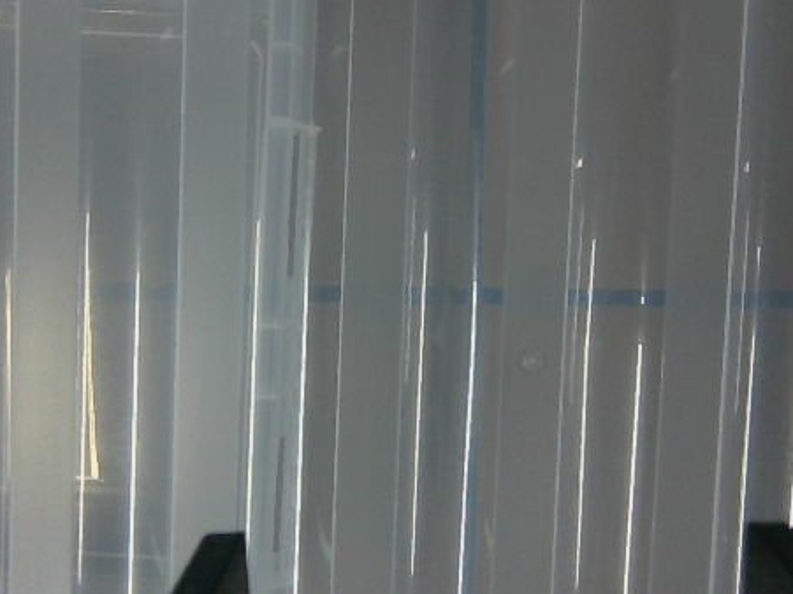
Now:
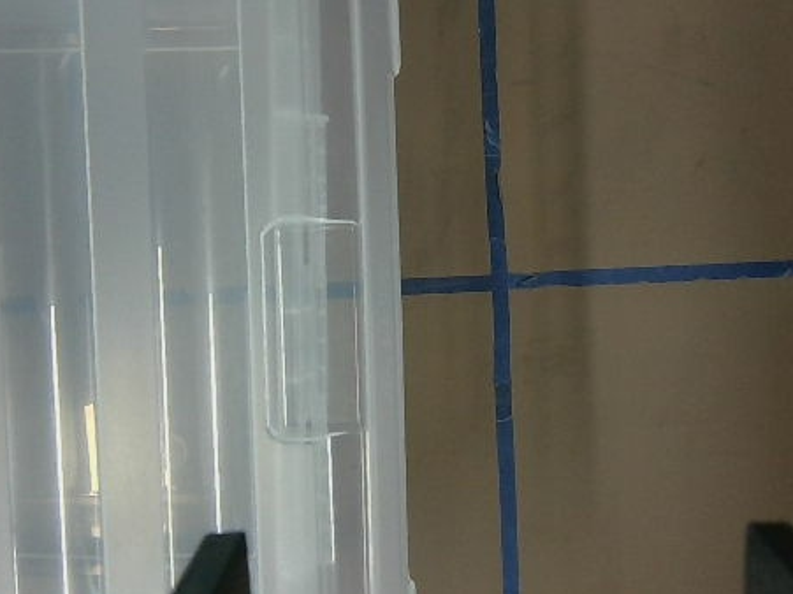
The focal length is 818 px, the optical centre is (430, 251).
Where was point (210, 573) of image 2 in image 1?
on the gripper
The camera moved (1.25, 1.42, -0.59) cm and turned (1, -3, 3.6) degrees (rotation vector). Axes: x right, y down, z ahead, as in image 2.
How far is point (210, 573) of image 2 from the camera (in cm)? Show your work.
Same point in image 1: it moves with the camera, so can't triangulate
Estimated depth ≈ 12.9 cm
